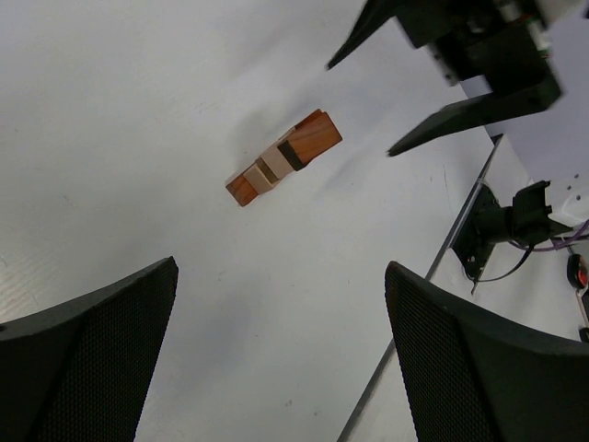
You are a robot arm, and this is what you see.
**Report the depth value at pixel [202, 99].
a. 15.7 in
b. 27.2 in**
a.

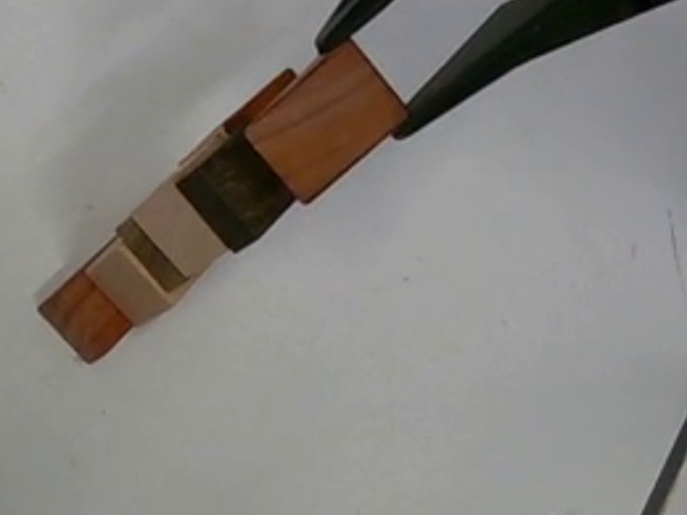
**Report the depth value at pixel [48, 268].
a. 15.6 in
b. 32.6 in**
a.

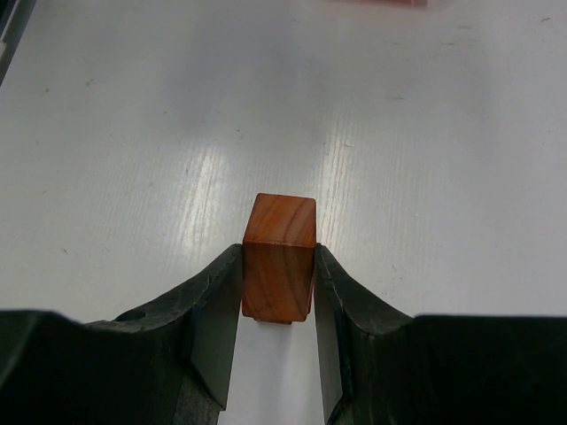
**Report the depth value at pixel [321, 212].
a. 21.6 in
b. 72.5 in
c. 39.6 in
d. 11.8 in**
d.

